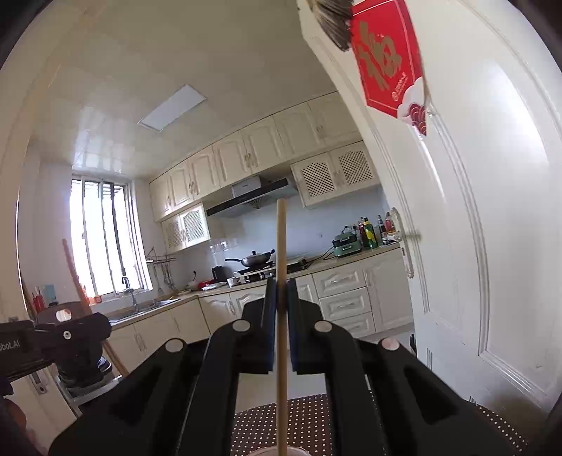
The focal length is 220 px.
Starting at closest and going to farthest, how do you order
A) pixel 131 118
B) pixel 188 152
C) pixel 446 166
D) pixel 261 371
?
1. pixel 261 371
2. pixel 446 166
3. pixel 131 118
4. pixel 188 152

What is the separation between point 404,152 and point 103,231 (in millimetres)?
2518

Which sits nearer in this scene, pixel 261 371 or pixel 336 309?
pixel 261 371

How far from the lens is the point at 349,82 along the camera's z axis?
0.61 metres

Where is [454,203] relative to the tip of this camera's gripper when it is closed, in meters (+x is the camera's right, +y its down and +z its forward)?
(0.334, -0.088, 0.188)

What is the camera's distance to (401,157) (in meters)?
0.50

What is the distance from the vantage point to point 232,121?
1887 mm

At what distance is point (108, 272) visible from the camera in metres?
1.65

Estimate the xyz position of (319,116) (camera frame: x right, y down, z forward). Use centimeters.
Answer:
(35.7, -105.2, 179.7)

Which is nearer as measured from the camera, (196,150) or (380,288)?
(380,288)

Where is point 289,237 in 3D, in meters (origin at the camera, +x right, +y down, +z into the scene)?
(0.094, 0.076, 2.242)

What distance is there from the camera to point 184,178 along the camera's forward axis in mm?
2235

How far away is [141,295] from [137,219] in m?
0.88

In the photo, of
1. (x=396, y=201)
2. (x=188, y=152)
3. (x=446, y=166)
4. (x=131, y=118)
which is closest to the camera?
(x=446, y=166)

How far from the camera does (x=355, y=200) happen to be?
2.03m

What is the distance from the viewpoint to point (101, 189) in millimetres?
1755

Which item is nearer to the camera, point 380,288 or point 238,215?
point 380,288

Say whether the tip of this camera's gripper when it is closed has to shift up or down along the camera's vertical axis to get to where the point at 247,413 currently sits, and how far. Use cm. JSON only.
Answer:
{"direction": "down", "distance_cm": 33.2}

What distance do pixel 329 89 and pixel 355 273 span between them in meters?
1.66

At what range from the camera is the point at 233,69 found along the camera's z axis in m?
1.24

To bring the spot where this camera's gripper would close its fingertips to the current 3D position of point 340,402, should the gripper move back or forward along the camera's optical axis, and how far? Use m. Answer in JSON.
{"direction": "back", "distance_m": 0.086}

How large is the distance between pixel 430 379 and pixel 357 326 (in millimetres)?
1820

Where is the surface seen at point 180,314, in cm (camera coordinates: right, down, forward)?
(-90.5, 75.4, 170.0)

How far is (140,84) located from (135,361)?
1953mm

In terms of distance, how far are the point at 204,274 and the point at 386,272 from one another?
6.760 feet

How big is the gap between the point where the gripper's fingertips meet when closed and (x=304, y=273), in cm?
163.2

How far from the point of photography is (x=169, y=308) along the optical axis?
1.62 meters
